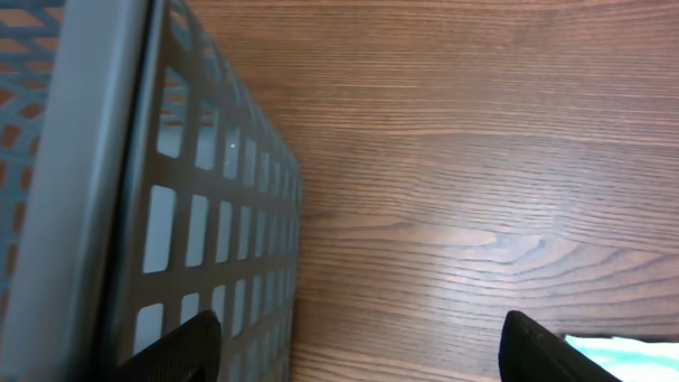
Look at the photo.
How far across, left or right, is the grey basket near [134, 261] from the jaws? In mm, please. Answer: 51 millimetres left
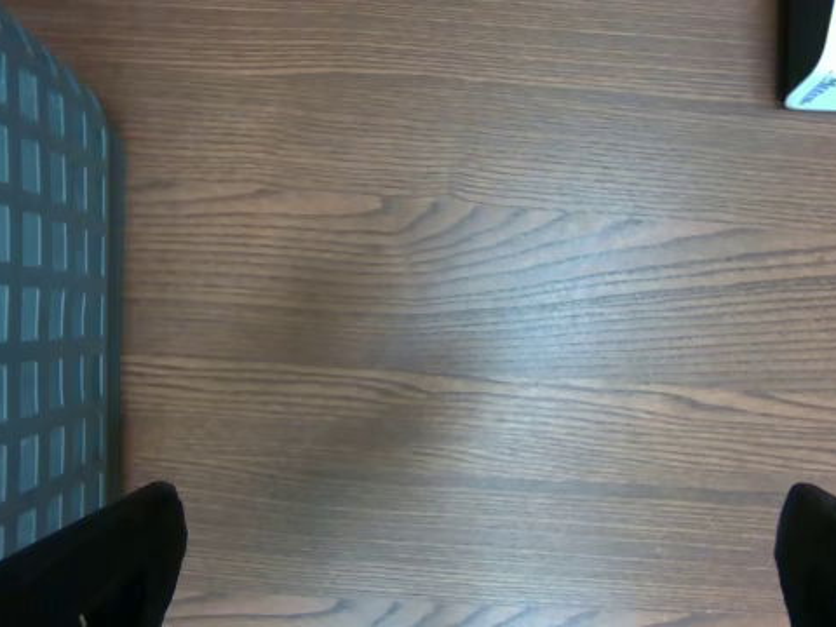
How far across, left or right, is the grey basket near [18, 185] from the jaws? In mm, please. Answer: 214 millimetres left
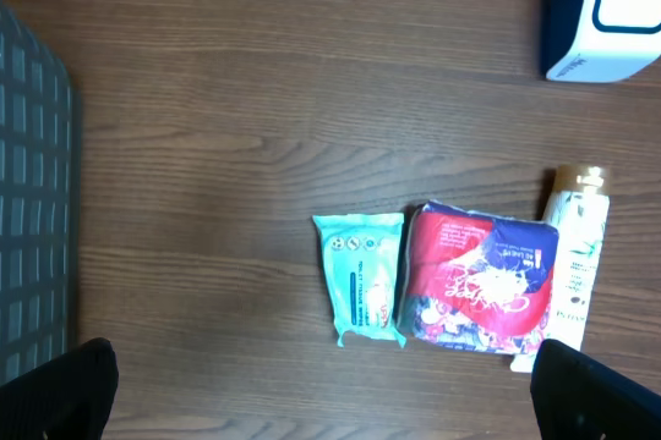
How far across, left or right, is the pale green plastic packet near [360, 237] from the jaws? In mm, please. Answer: 41 millimetres right
